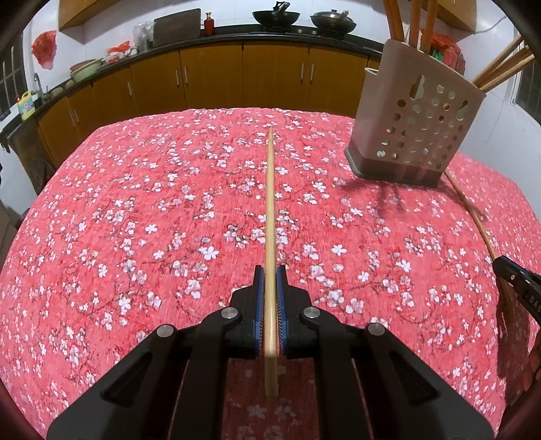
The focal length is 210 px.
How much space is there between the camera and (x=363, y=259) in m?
0.139

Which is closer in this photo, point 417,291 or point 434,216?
point 417,291

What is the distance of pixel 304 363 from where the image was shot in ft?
0.314

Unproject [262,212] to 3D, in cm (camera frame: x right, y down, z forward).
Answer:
(-0.5, -0.6, 16.4)

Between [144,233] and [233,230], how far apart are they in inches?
2.90

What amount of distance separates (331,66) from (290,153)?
1168mm

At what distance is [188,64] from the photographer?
915mm

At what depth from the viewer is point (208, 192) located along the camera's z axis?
17.7cm

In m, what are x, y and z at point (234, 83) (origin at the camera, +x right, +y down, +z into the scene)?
(-0.211, -0.818, 1.048)

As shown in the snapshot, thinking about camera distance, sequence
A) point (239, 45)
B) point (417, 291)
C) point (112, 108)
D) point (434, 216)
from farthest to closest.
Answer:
point (112, 108) → point (239, 45) → point (434, 216) → point (417, 291)

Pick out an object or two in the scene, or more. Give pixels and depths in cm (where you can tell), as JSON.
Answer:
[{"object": "beige perforated utensil holder", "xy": [416, 125], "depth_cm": 14.5}, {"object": "long bamboo chopstick", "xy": [270, 202], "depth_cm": 15.8}, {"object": "cutting board", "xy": [176, 26]}]

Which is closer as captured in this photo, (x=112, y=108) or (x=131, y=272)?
(x=131, y=272)

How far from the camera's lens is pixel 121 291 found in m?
0.113

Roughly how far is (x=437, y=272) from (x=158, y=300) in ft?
0.700

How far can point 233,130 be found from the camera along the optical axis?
25.0cm

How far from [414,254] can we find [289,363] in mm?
129

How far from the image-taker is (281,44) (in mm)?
862

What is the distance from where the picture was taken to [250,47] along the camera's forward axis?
874mm
